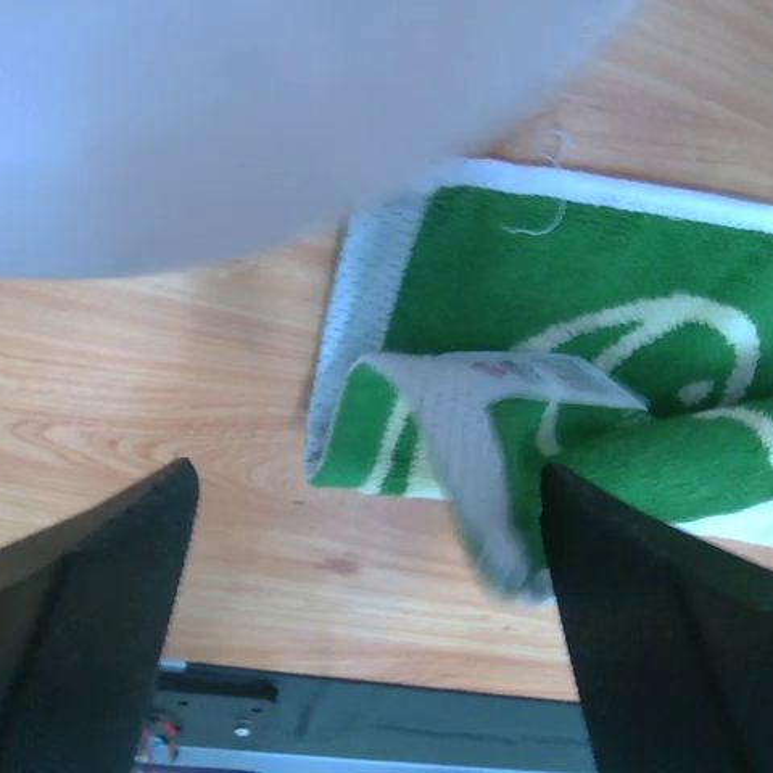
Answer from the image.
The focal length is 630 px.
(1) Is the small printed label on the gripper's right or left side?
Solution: right
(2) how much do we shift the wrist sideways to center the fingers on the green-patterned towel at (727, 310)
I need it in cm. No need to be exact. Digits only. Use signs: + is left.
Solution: -10
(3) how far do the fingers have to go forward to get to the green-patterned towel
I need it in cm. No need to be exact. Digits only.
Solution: 4
